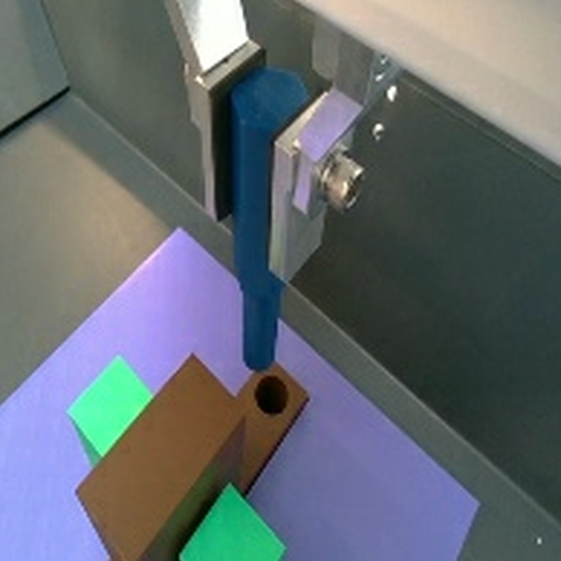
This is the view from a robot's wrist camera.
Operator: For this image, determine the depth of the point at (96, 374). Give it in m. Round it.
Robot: roughly 0.26 meters
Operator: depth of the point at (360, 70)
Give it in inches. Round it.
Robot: roughly 4 inches
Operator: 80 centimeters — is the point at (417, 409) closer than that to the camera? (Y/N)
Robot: Y
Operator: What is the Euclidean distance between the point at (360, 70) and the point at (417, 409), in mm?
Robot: roughly 267 millimeters
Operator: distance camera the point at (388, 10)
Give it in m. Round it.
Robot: roughly 0.07 meters
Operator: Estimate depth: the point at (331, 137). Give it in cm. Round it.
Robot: roughly 11 centimeters
